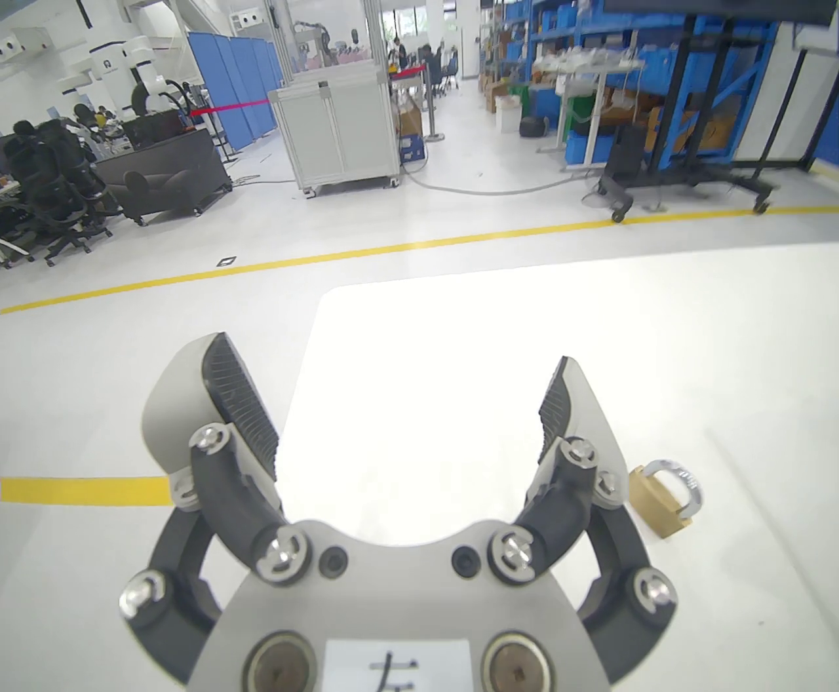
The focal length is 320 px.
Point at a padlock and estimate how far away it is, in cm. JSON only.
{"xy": [659, 502], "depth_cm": 20.6}
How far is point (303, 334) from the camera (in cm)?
154.9
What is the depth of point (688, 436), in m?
0.26
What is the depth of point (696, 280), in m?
0.40
